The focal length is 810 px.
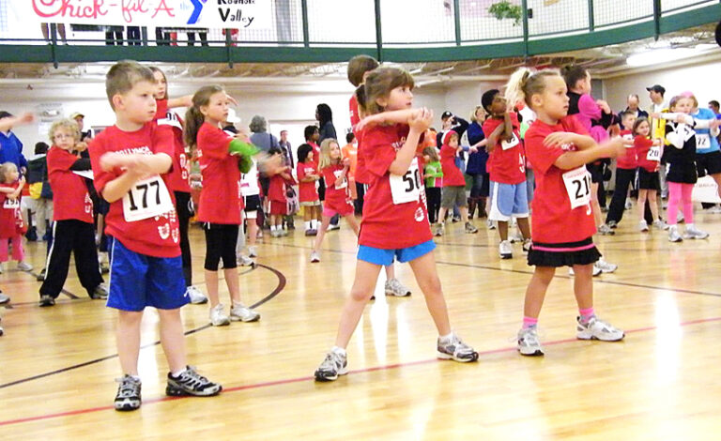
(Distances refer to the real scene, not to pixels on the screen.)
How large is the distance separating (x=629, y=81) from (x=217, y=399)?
718 inches

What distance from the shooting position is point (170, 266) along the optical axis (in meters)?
3.69

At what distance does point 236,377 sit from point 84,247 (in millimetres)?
3599

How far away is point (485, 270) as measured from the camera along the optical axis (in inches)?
299

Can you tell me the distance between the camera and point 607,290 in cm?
601

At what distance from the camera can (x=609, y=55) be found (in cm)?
1750

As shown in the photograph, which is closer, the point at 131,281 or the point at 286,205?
the point at 131,281

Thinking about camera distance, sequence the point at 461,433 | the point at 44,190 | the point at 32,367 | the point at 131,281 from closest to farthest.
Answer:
1. the point at 461,433
2. the point at 131,281
3. the point at 32,367
4. the point at 44,190

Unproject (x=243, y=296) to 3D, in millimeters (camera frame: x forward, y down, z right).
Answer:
(6875, 648, -990)

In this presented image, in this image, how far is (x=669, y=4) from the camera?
1566 centimetres

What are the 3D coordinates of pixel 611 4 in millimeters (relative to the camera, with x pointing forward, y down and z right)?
(16531, -4406, 5114)

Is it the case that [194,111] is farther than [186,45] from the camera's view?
No

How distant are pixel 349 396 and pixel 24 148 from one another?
617 inches

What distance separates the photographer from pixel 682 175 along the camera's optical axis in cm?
897

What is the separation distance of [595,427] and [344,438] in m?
0.92

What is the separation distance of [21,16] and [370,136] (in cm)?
1122

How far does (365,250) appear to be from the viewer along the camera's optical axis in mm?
3992

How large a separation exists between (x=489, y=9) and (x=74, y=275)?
11.3 metres

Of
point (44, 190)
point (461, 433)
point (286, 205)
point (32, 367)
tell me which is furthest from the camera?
point (286, 205)

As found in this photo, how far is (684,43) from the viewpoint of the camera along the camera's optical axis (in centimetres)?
1603

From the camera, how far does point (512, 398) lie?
3396mm

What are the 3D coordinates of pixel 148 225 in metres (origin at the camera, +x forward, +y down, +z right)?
(3.56, 0.02, -0.93)

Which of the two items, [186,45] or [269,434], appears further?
[186,45]
